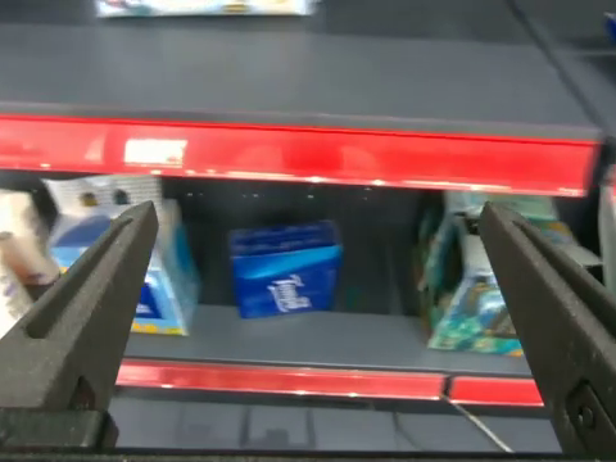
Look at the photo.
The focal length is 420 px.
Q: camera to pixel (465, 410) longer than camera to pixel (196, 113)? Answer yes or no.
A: Yes
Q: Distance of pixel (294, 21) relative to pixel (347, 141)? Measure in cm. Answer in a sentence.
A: Pixel (294, 21) lies at a distance from pixel (347, 141) of about 18.6 centimeters.
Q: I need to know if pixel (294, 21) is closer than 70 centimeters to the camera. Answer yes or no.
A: Yes
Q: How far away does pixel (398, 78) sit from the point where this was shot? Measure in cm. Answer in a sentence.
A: Along the camera's viewing axis, pixel (398, 78) is 34.4 centimeters out.
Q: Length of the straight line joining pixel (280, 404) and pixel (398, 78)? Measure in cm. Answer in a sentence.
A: Measured in 3D, the distance from pixel (280, 404) to pixel (398, 78) is 80.3 centimeters.
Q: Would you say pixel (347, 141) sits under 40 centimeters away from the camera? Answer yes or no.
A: Yes
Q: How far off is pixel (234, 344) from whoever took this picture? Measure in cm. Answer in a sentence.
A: Pixel (234, 344) sits 62.7 centimeters from the camera.
